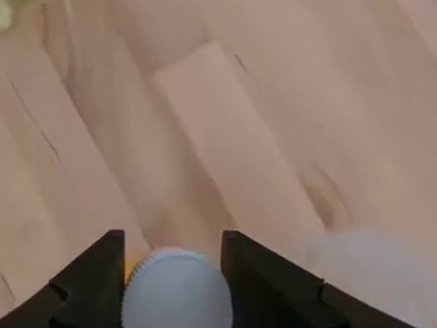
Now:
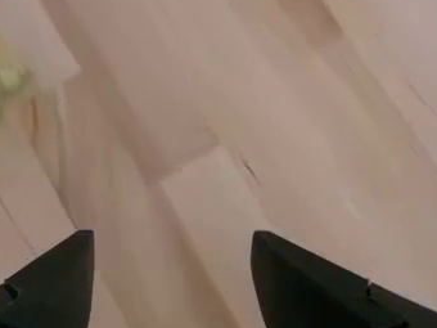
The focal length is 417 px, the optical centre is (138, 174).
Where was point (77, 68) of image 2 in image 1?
out of view
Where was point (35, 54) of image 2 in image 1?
out of view
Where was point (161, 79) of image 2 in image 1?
out of view
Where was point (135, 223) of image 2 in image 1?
[135, 115]
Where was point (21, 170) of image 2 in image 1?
[35, 70]
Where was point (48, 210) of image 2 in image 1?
[59, 105]
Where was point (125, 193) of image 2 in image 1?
[126, 89]
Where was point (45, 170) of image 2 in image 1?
[56, 69]
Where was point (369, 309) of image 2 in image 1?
on the gripper
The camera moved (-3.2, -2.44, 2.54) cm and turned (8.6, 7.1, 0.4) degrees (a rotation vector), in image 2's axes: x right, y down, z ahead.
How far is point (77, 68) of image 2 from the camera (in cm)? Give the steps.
Match in image 1: out of view, so can't triangulate
Estimated depth ≈ 24.7 cm
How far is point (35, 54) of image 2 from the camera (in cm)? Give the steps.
Match in image 1: out of view, so can't triangulate
Estimated depth ≈ 25.1 cm
